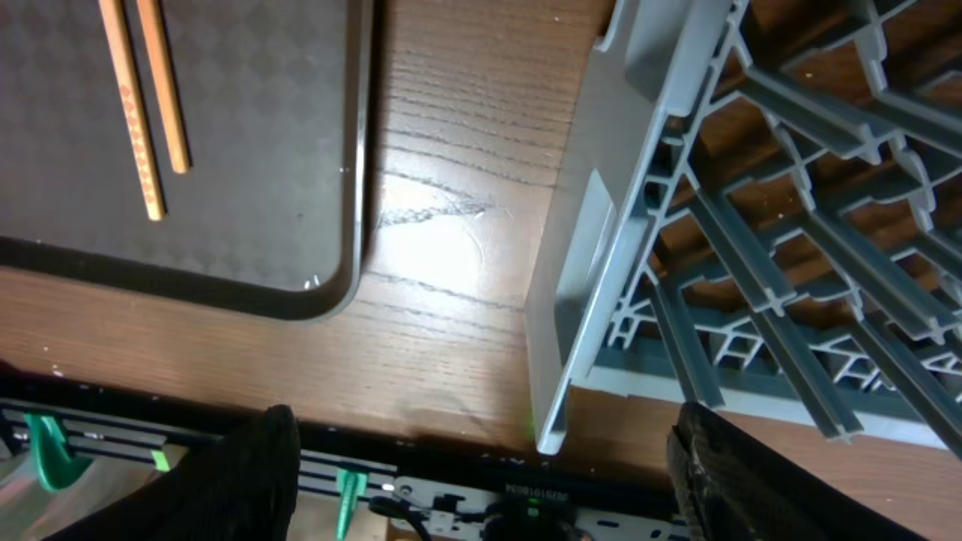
To get my fingers lined up with the grey lattice rack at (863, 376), which way and how far do I move sideways?
1: left 21.0 cm
2: right 21.0 cm
Answer: 2
Forward distance along the gripper's pointing direction, fingertips to the grey lattice rack?
1: 28.3 cm
2: 3.8 cm
3: 14.4 cm
4: 7.4 cm
Answer: 3
